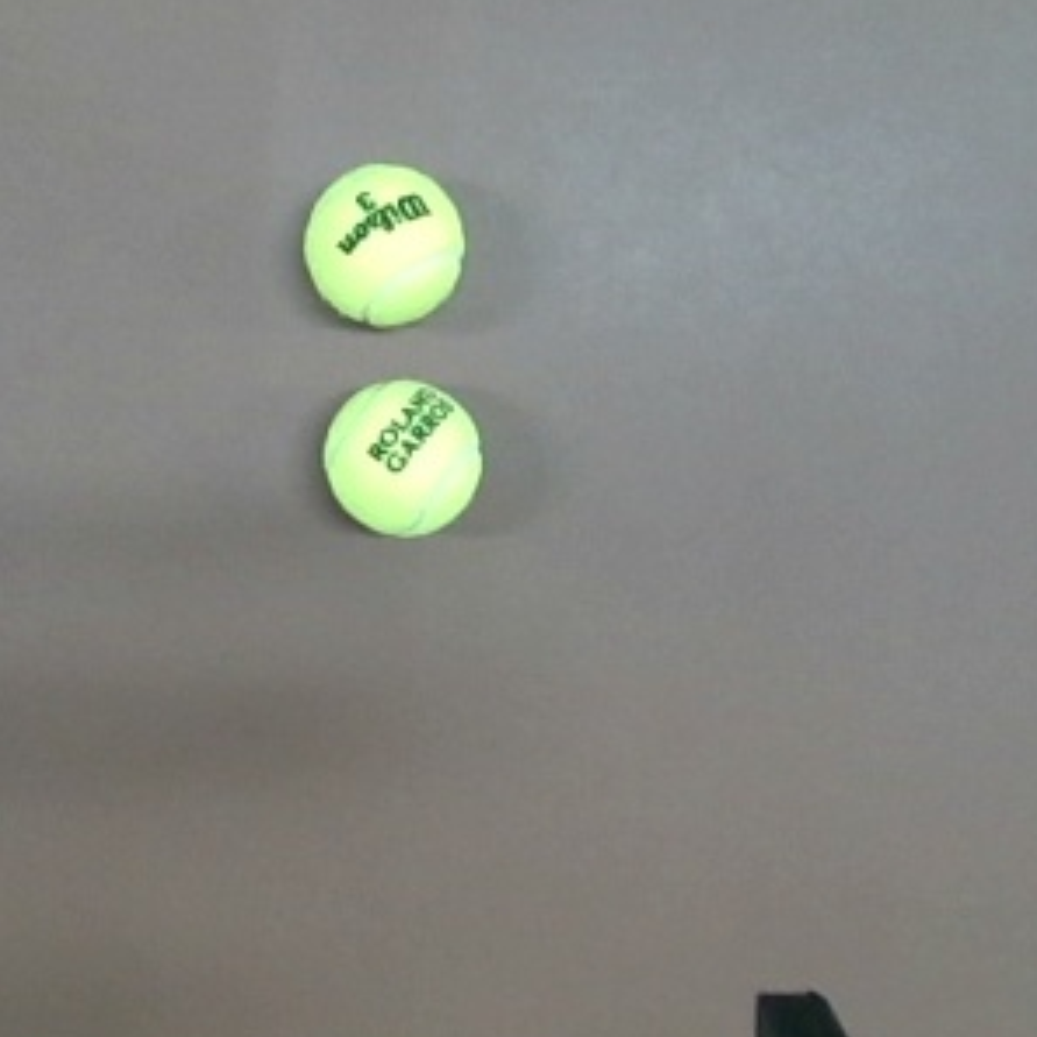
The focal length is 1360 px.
Operator: In the real world, how wide is the tennis ball at (382, 246)?
Robot: Maybe 6.6 cm.
